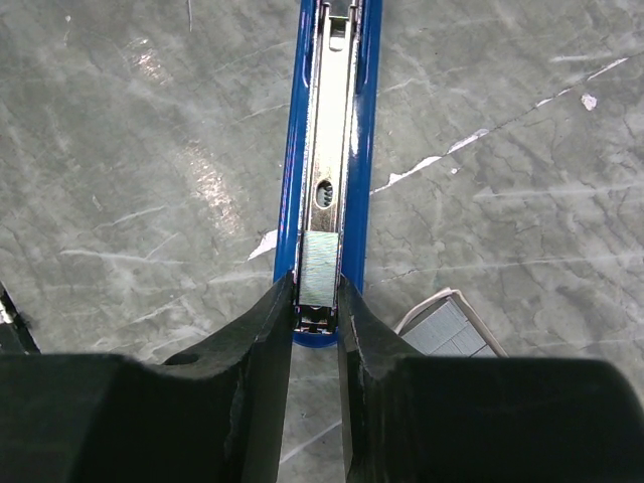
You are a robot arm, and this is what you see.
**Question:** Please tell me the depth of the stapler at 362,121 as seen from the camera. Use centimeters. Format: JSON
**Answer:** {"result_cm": 15.9}

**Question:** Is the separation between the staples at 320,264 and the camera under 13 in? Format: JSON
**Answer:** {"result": true}

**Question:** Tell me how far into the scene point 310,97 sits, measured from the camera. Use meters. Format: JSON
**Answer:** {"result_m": 0.147}

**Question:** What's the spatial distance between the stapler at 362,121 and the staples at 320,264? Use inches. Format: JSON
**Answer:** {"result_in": 2.4}

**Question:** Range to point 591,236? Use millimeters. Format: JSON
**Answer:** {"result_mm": 162}

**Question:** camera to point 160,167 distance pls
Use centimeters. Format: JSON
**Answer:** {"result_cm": 16.6}

